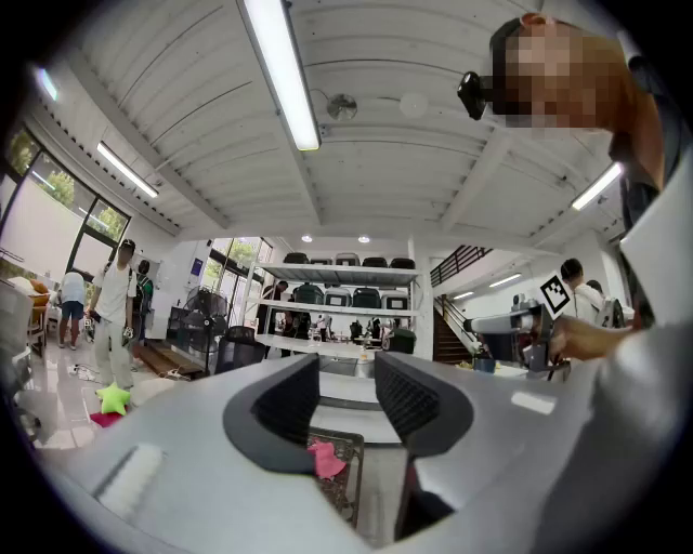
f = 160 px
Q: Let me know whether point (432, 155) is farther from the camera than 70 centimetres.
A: Yes.
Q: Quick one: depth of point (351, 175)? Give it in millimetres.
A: The z-distance from the camera to point (351, 175) is 1717 millimetres.
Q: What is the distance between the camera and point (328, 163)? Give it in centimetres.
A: From the viewpoint of this photo, point (328, 163) is 156.5 centimetres away.
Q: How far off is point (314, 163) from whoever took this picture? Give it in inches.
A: The distance from the camera to point (314, 163) is 61.8 inches.
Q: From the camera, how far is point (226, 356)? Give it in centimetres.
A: Measured from the camera, point (226, 356) is 125.6 centimetres away.
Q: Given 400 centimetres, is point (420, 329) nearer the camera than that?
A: Yes.
